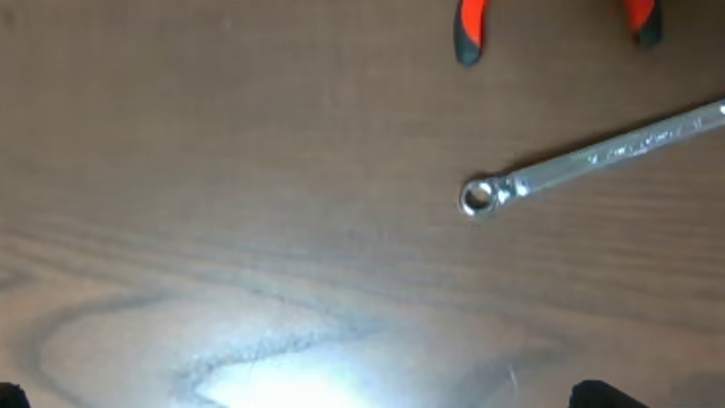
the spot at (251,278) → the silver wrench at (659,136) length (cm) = 19.7
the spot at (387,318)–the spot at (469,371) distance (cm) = 4.5
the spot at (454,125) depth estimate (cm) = 30.5
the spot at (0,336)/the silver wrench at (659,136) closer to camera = silver wrench at (659,136)
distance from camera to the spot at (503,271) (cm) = 30.3
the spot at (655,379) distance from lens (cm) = 29.6
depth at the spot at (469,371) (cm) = 30.6
